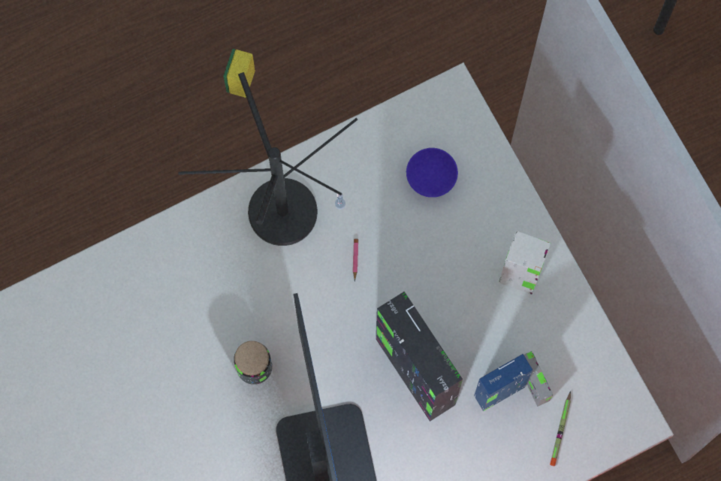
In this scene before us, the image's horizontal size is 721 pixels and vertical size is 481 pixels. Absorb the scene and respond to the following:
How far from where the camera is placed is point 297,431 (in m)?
3.653

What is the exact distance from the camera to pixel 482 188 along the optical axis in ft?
12.428

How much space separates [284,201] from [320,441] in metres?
0.524

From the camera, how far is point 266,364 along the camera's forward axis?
3596 mm

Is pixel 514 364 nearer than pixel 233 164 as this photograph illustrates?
Yes

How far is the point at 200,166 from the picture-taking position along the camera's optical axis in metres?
4.780

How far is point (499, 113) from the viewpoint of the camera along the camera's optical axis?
4816 millimetres

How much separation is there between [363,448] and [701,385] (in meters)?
0.844

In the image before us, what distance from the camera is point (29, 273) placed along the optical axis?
15.450ft

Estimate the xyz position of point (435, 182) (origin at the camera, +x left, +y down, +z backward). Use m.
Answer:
(-0.150, -0.116, -3.787)

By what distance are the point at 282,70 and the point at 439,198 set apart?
1.175m

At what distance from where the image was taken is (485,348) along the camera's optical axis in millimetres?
3705

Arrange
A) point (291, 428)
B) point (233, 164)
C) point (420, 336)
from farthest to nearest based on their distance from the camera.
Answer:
point (233, 164) → point (291, 428) → point (420, 336)

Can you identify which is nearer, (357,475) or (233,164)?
(357,475)

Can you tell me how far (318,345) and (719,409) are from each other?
0.912 meters

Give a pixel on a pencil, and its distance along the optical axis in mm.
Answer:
(355,258), 3742 mm

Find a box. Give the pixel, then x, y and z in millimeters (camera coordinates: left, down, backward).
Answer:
(538, 382), at (-338, 269, -3616)

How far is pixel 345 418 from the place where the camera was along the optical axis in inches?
144.08

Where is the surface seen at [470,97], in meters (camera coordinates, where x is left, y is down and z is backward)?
(-0.222, -0.289, -3.837)
